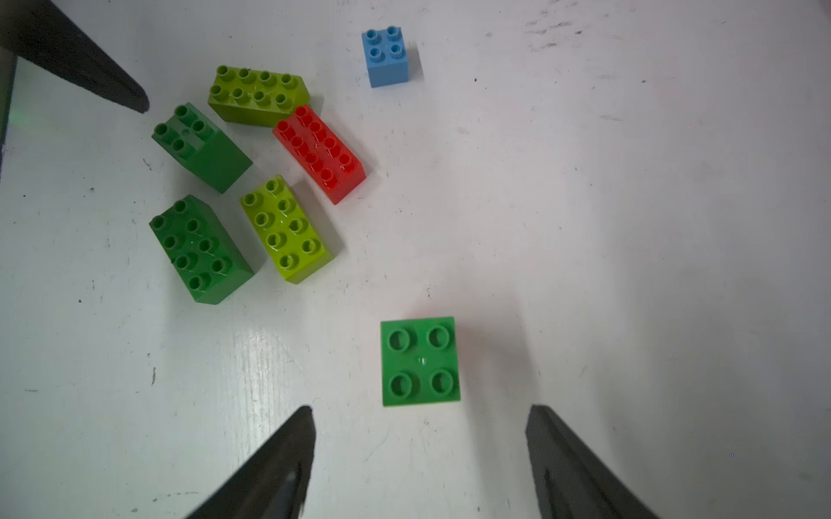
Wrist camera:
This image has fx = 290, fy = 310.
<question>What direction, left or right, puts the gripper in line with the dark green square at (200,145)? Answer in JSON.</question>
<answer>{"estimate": "left"}</answer>
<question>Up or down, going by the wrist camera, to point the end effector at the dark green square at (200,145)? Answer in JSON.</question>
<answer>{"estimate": "up"}</answer>
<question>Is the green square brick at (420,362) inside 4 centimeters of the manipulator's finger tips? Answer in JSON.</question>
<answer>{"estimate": true}</answer>
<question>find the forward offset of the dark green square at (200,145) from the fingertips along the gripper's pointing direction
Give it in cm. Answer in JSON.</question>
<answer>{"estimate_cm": 13.4}</answer>
